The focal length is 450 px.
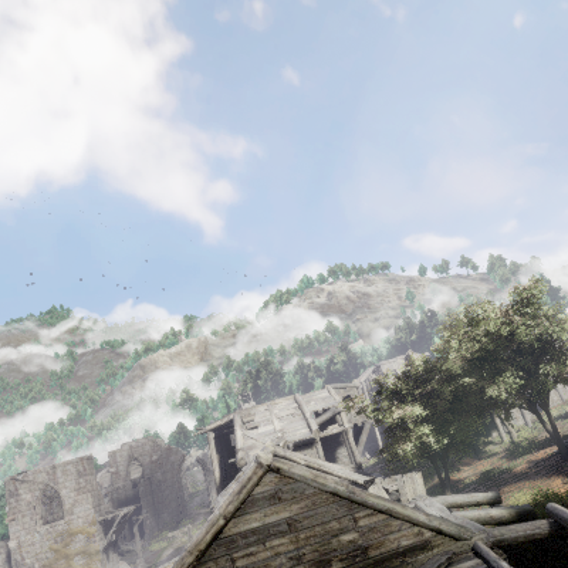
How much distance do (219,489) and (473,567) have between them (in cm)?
2437

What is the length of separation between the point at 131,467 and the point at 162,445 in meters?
10.1

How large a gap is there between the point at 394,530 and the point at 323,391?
74.5ft

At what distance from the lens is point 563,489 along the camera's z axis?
17.3 m

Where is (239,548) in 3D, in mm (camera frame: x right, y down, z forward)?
(-1015, 6271, 10545)

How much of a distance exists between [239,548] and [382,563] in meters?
3.40

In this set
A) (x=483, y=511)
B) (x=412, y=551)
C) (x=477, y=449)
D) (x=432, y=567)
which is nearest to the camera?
(x=432, y=567)

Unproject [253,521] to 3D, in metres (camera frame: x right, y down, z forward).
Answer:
(-0.69, 5.73, 10.71)

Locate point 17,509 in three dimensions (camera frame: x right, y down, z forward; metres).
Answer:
(-20.33, 17.55, 35.73)

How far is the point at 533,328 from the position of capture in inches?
802

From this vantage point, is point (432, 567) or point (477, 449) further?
point (477, 449)

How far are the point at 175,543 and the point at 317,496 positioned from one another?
44632 millimetres

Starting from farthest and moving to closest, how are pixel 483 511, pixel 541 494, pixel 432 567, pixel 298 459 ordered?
1. pixel 298 459
2. pixel 541 494
3. pixel 483 511
4. pixel 432 567

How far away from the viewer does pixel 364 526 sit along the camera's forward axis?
1067 cm

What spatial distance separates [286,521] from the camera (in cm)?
1070

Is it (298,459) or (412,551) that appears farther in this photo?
(298,459)

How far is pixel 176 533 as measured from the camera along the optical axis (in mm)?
30460

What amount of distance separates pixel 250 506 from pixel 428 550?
14.4 ft

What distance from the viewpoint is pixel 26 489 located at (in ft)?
119

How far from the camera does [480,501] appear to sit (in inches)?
588

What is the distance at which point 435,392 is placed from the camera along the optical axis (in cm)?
2226

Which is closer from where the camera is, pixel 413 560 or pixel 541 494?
pixel 413 560

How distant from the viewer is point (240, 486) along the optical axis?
35.6ft
